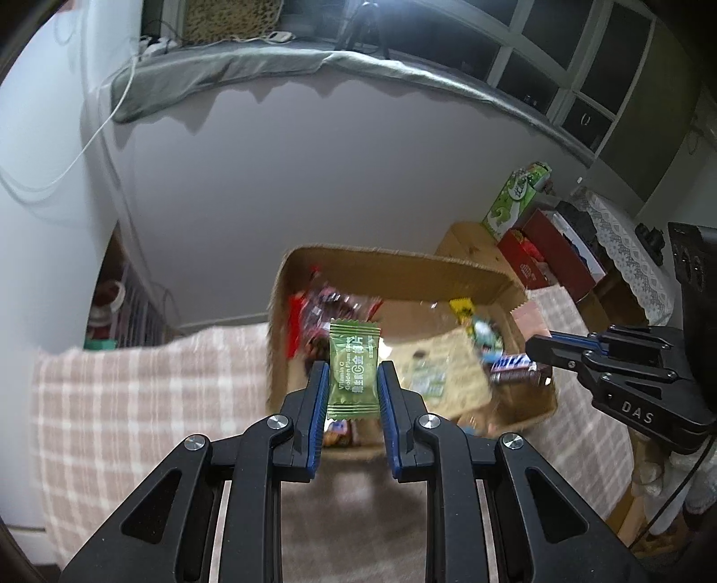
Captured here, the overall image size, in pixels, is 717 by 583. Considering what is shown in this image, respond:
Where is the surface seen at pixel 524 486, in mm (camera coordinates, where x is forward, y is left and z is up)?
(46, -42, -46)

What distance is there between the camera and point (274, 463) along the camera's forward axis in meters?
0.064

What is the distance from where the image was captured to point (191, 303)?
787mm

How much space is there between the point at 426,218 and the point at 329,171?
0.365 m

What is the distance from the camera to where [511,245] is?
78.1 cm

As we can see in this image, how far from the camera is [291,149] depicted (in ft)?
1.640

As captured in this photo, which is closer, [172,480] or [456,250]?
[172,480]

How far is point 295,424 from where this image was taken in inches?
3.12

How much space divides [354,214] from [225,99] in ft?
1.443

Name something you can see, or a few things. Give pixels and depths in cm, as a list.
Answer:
- cardboard box (403, 269): 27.1 cm
- green candy packet (354, 369): 12.2 cm

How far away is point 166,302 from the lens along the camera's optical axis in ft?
2.415

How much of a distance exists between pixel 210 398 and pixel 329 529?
5.91 inches

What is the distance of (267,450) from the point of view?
0.212ft

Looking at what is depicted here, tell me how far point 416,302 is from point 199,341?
0.231 metres

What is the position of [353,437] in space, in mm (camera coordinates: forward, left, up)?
(191, 0, -106)

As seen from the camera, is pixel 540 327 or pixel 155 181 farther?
pixel 155 181

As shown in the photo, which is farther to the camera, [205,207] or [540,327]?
[205,207]

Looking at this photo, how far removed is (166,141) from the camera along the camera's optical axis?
14.84 inches
